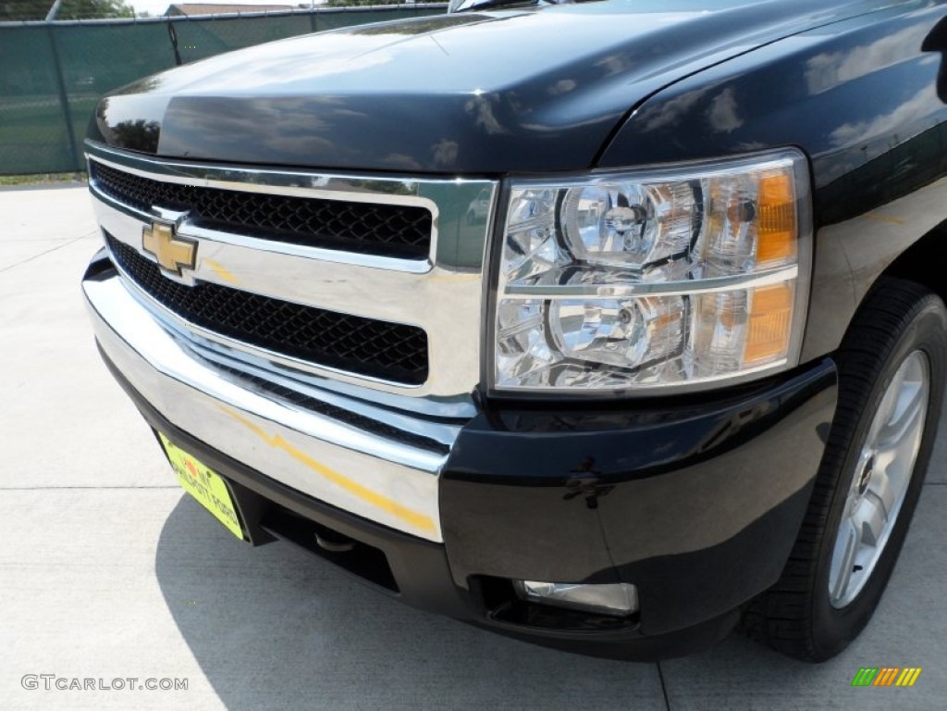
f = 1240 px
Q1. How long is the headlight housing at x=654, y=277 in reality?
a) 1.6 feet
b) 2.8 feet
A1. a) 1.6 feet

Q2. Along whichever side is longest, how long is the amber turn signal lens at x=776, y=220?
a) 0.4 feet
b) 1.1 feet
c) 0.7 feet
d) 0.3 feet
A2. a) 0.4 feet

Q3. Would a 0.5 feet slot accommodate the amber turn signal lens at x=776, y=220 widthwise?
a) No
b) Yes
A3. b) Yes

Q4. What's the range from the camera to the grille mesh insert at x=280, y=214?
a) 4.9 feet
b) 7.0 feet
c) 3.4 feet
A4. b) 7.0 feet

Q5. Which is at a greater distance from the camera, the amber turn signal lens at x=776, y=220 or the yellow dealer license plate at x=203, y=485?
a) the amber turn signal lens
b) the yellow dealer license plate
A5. b) the yellow dealer license plate

